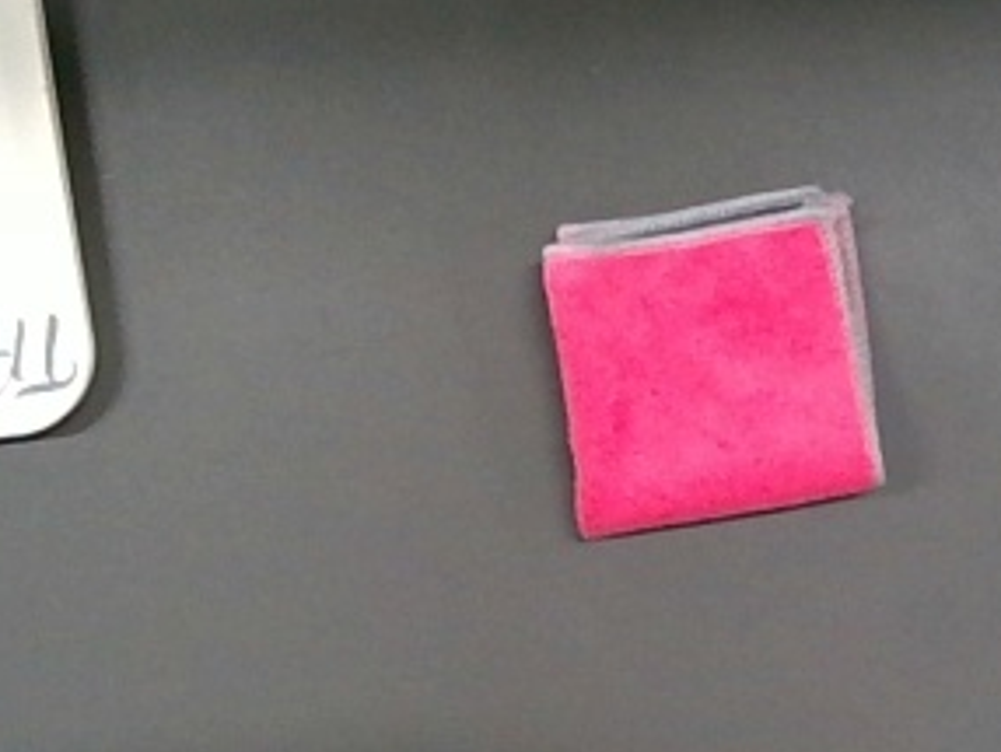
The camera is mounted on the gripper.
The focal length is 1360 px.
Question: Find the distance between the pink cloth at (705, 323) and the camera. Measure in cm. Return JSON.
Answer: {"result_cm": 52.5}

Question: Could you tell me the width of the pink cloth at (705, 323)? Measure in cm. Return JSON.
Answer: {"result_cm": 11.6}

